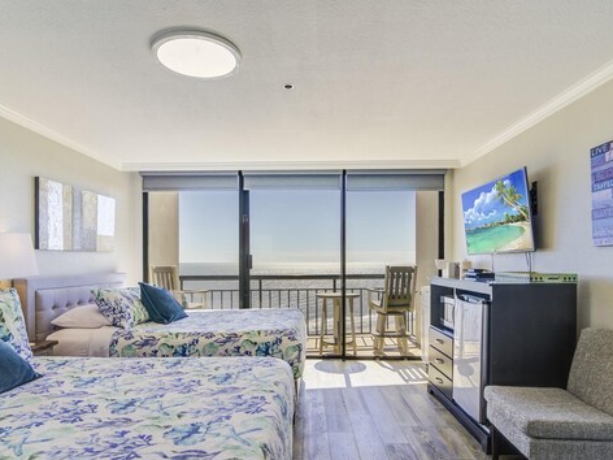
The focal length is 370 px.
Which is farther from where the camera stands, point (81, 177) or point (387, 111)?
point (81, 177)

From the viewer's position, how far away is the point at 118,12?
1.70m

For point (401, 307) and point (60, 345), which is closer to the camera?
point (60, 345)

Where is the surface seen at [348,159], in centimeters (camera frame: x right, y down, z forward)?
(49, -83, 444)

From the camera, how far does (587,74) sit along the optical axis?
2388 millimetres

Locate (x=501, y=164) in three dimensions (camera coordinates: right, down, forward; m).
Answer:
(1.88, -0.62, 3.65)

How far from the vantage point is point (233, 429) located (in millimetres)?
1226

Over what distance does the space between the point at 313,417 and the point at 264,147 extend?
259cm

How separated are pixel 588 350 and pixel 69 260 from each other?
13.9ft

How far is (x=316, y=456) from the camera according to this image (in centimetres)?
229

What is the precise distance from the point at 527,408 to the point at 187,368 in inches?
72.4

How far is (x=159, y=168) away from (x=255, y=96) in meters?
2.53

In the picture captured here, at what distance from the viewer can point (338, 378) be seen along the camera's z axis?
3.83m

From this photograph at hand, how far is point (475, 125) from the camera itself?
10.8 ft

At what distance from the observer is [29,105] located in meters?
2.76

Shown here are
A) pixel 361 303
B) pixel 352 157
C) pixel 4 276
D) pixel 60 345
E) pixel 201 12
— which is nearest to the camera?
pixel 201 12

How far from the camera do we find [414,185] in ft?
15.7

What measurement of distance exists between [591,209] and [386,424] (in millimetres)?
2029

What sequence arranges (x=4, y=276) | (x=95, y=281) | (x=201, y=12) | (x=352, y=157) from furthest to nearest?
(x=352, y=157), (x=95, y=281), (x=4, y=276), (x=201, y=12)

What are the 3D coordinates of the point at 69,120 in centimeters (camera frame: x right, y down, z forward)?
(-197, -91, 307)

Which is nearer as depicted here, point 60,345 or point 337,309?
point 60,345

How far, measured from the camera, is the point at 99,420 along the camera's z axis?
132cm

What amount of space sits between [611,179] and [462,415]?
1854 millimetres
